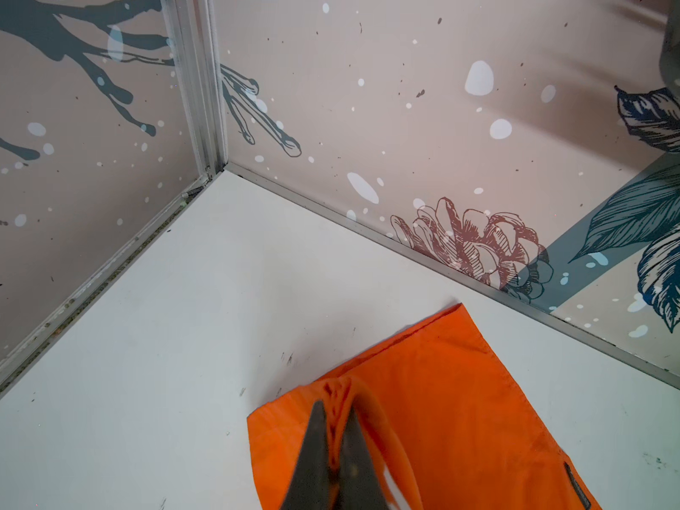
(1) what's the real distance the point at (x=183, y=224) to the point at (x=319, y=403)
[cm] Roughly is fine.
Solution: 40 centimeters
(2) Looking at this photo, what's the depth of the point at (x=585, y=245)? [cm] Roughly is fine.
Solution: 41 centimeters
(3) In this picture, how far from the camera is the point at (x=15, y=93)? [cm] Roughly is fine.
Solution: 24 centimeters
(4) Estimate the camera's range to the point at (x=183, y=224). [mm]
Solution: 409 millimeters
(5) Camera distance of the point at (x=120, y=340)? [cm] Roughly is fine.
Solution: 32 centimeters
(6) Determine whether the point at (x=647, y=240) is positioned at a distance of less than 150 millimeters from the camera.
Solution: No
